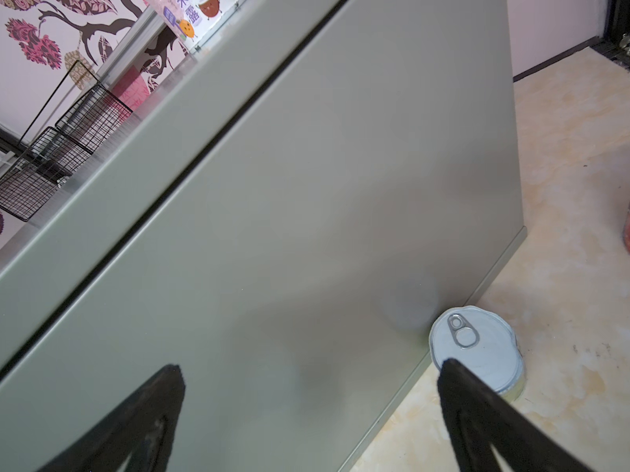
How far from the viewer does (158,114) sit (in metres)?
0.092

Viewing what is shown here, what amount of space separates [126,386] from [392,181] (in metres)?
0.176

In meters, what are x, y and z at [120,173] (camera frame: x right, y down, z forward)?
(-0.070, -0.021, 0.093)

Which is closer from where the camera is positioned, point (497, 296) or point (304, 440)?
point (304, 440)

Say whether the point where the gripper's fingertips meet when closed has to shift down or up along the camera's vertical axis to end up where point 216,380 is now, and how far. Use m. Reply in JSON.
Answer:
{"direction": "down", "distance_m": 0.031}

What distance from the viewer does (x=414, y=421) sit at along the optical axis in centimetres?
30.1

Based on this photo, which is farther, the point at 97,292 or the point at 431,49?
the point at 431,49

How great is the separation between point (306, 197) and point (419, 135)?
0.087 m

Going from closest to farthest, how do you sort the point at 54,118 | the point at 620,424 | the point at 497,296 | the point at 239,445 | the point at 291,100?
1. the point at 291,100
2. the point at 239,445
3. the point at 620,424
4. the point at 497,296
5. the point at 54,118

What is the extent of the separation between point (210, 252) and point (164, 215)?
0.084 feet

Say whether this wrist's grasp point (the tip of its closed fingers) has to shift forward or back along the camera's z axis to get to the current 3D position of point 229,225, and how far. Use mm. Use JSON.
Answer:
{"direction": "forward", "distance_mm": 26}

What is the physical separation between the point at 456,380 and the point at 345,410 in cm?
20.1

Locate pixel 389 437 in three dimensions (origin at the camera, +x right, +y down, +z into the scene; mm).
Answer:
(82, 208, 306)

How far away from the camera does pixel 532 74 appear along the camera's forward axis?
1.495ft

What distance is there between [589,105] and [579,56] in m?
0.115

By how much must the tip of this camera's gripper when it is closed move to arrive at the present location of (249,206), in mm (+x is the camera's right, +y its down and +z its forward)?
(-28, -59, 28)

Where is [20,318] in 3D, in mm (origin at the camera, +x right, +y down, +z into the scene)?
(-106, 28, 94)

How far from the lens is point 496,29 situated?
169mm

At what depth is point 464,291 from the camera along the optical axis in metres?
0.301

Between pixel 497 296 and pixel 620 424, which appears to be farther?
pixel 497 296

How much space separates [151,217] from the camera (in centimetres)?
10.4

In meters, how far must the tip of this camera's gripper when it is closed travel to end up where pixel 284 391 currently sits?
0.114

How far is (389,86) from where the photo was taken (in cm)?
14.0

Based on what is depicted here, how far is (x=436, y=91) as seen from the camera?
0.161 meters

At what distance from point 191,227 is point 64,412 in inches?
3.66

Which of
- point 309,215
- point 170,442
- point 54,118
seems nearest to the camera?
point 170,442

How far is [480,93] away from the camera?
0.604ft
